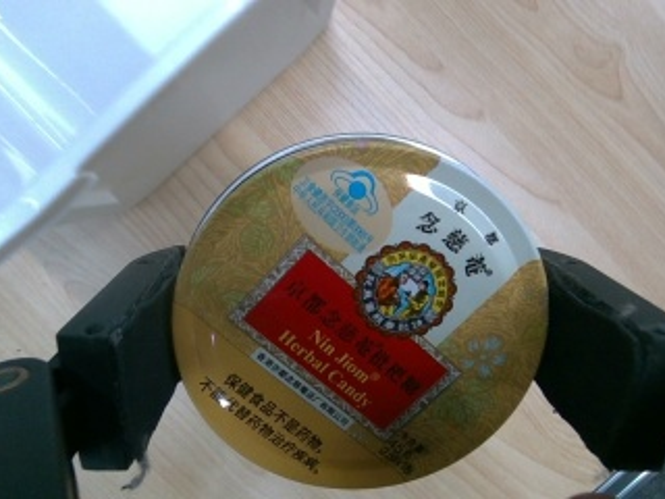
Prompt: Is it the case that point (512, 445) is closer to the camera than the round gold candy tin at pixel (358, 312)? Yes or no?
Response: no

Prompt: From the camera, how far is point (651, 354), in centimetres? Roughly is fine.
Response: That's 7 centimetres.

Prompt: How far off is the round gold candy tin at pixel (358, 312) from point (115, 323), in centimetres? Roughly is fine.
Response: My estimate is 4 centimetres.

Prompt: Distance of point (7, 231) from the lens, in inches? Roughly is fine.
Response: Roughly 4 inches.

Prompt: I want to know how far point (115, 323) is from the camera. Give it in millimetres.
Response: It's roughly 66 millimetres from the lens.

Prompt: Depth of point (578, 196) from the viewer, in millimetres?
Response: Roughly 252 millimetres.

